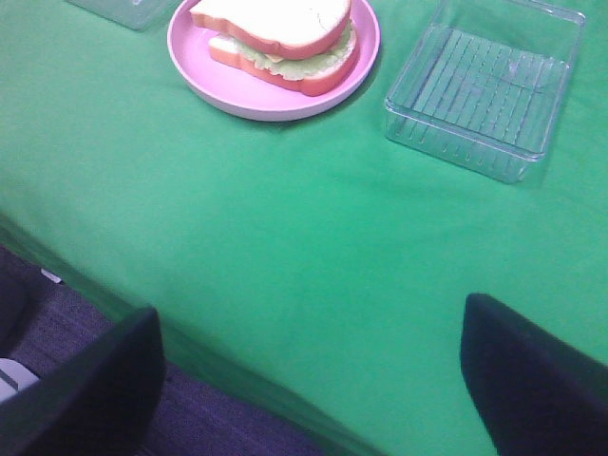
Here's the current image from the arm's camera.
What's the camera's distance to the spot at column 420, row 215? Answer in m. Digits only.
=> 0.392
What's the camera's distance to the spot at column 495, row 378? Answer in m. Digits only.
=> 0.102
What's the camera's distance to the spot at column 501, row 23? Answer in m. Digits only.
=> 0.495
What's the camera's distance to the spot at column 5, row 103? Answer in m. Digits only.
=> 0.456
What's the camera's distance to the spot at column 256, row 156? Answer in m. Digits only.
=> 0.423
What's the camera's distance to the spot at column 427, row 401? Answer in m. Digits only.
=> 0.317
